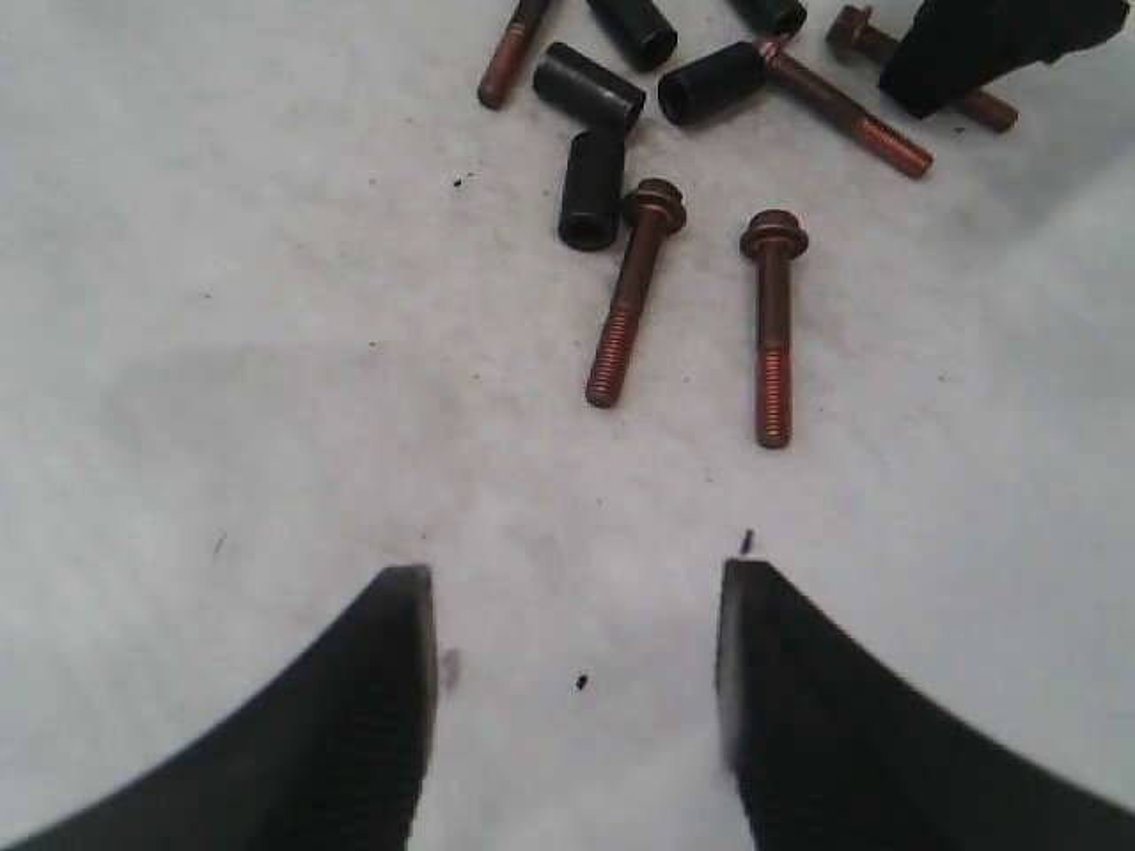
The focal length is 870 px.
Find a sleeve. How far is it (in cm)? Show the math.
Position in the image: (594, 187)
Opposite edges: (585, 251), (601, 130)
Size in the image = √((601 − 585)² + (251 − 130)²) = 122 px
Physical size ≈ 3.9 cm
Depth = focal length × physical size ÷ size in the image = 870 × 3.9 ÷ 122 = 27.8 cm
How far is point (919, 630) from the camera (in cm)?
22.2
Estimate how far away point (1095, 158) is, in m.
0.31
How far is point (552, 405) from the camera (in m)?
0.23
